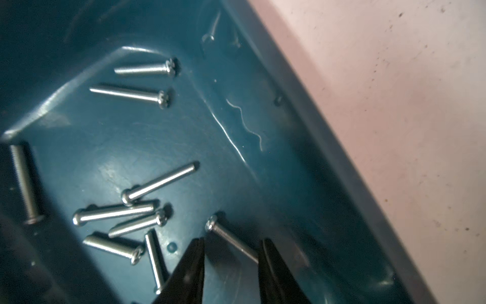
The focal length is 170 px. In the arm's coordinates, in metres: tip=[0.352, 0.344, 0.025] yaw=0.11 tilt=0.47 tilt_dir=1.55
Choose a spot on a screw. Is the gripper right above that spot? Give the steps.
Screw: at (213, 226)
Going straight down, the gripper lands at: (235, 240)
Error right in the picture ≈ -0.013 m
Error up in the picture ≈ 0.008 m
Picture right, in the arm's axes = (cos(yaw), sin(yaw)) = (cos(0.11), sin(0.11)) = (0.994, 0.110)
Picture up, in the arm's axes = (-sin(yaw), cos(yaw)) = (-0.110, 0.994)
Move = error right × picture right + error up × picture up = -0.013 × (0.994, 0.110) + 0.008 × (-0.110, 0.994) = (-0.014, 0.007) m
Target = tip + move = (0.352, 0.344) + (-0.014, 0.007) = (0.338, 0.351) m
Length of the move = √((-0.014)² + 0.007²) = 0.016 m
Lined up (within 0.02 m)? 0.016 < 0.02, so yes
